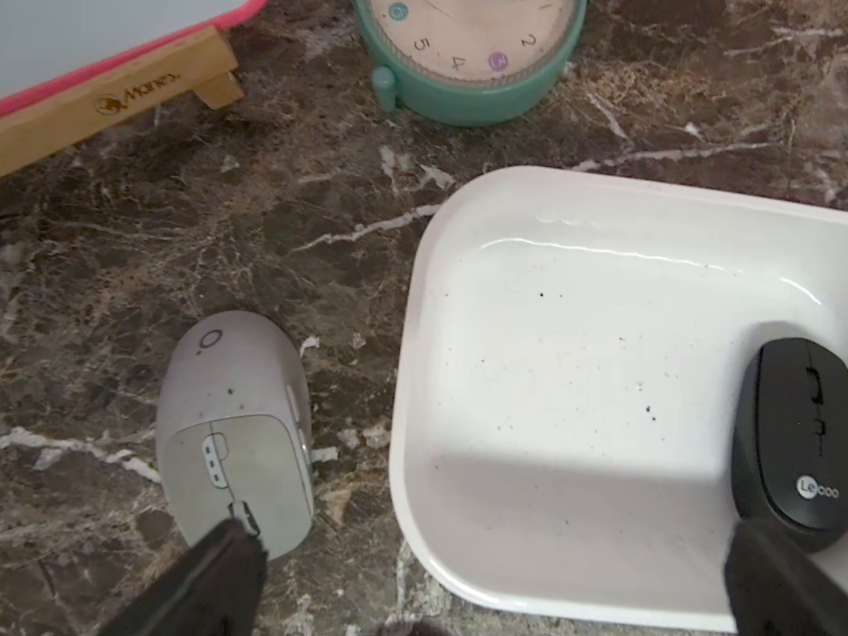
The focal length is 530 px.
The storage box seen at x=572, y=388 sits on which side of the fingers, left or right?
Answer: right
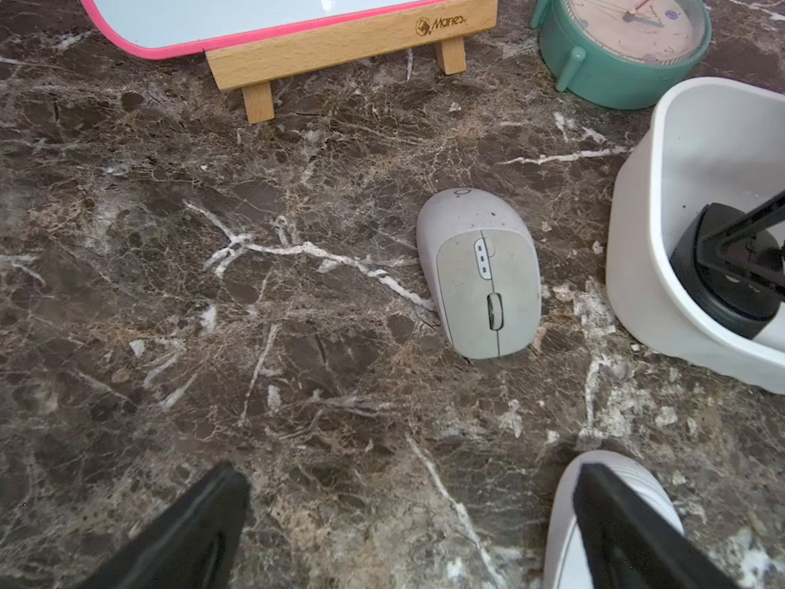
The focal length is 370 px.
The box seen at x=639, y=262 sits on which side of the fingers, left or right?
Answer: right
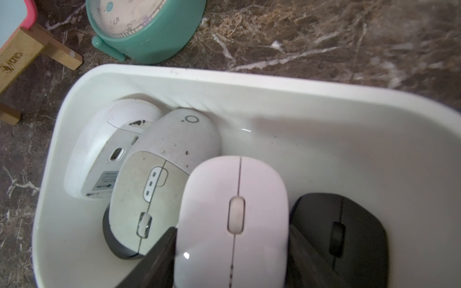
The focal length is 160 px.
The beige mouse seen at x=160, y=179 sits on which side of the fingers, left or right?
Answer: left
